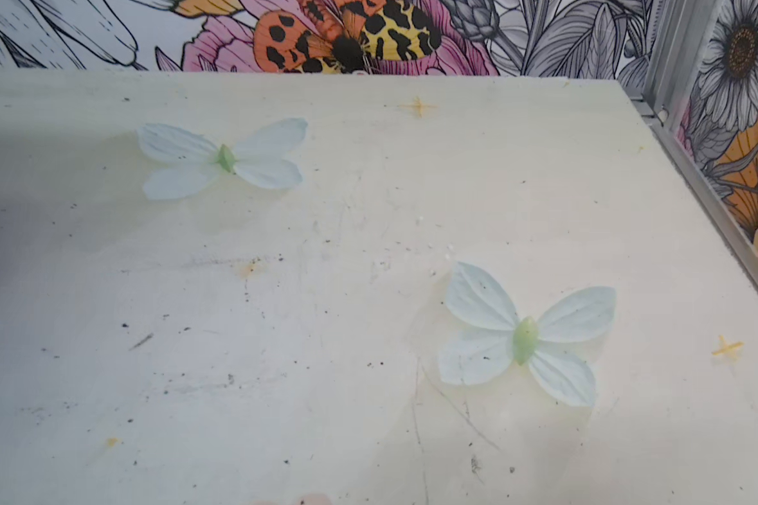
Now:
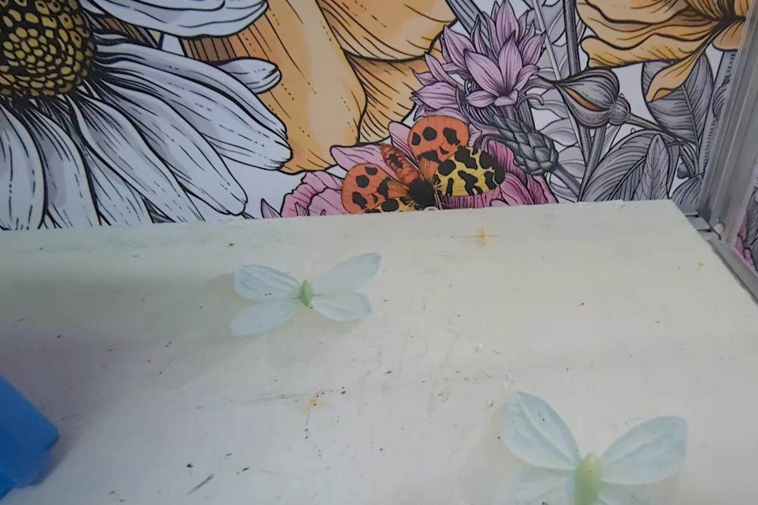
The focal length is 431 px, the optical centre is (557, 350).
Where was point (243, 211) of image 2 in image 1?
[135, 60]
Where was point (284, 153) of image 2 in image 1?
out of view
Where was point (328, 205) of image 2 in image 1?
[239, 60]
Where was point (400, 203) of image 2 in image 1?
[323, 64]
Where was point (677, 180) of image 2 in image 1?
[624, 59]
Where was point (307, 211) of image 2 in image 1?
[214, 66]
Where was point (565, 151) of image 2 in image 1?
[507, 15]
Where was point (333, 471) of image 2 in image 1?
[279, 331]
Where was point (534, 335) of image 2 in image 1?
[475, 210]
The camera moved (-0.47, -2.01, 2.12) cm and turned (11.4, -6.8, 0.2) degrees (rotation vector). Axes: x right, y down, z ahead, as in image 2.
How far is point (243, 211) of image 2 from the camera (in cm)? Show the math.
Match in image 1: (135, 60)
Lens distortion: small, but non-square pixels can throw off triangulation
Depth ≈ 39.9 cm
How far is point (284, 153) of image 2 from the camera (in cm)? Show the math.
Match in image 1: out of view, so can't triangulate
Depth ≈ 37.5 cm
